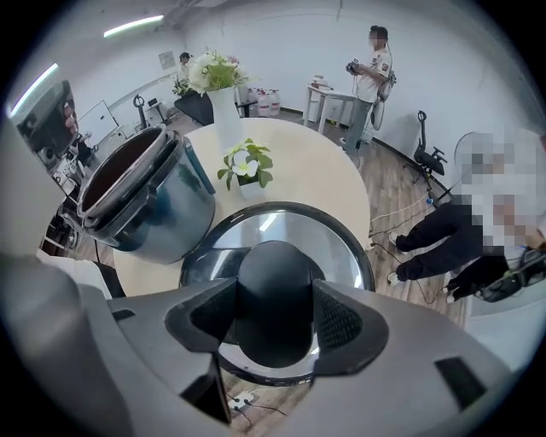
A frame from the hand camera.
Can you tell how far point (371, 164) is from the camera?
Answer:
It's 1654 millimeters away.
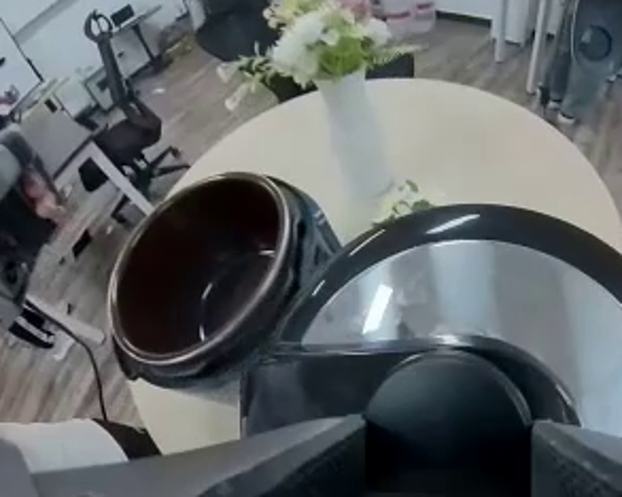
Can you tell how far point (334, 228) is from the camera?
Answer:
It's 588 millimeters away.
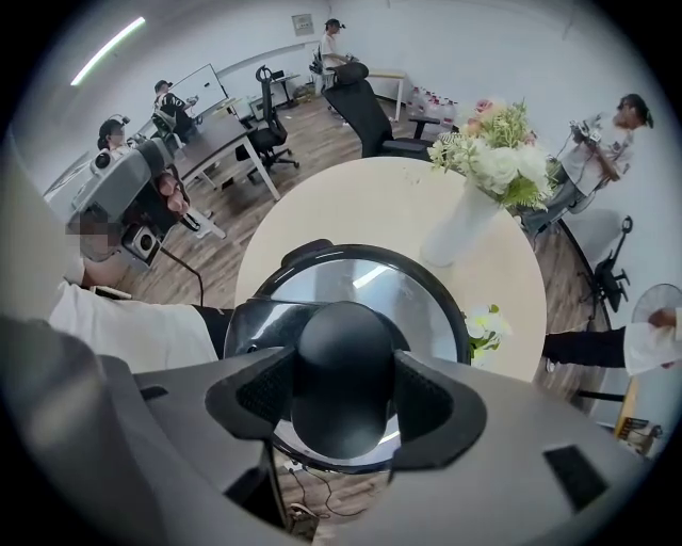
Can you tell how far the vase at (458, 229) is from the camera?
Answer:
It's 261 millimeters away.
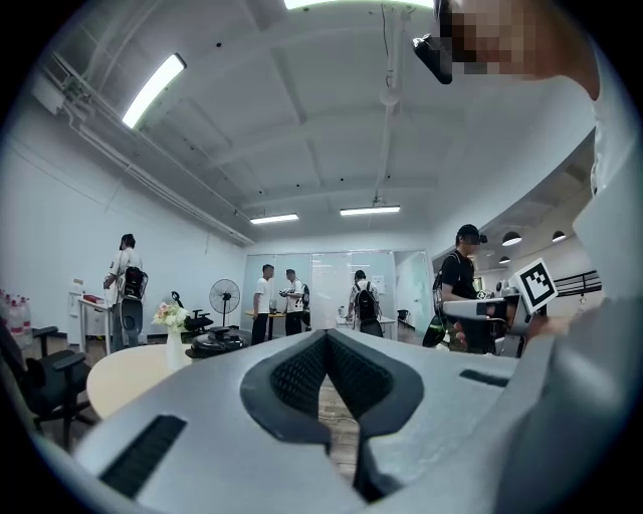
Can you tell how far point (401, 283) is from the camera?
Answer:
It's 3985 millimeters away.
